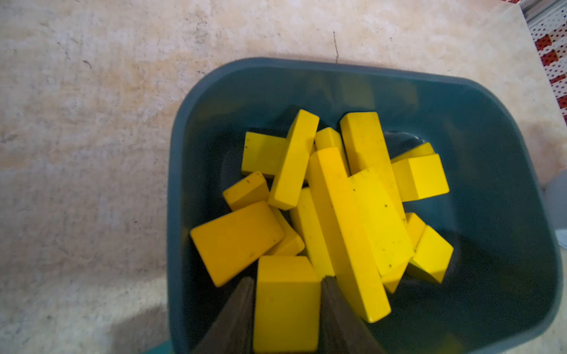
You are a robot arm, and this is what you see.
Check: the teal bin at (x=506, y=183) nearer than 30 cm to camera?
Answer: Yep.
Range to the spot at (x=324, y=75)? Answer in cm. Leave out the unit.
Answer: 12.4
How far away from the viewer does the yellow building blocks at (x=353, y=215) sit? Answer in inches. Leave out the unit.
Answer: 4.4
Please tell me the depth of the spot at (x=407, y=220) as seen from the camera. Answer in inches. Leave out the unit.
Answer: 6.0
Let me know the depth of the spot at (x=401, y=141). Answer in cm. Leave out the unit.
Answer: 20.2
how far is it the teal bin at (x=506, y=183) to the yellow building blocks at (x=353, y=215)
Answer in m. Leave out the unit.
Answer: 0.150
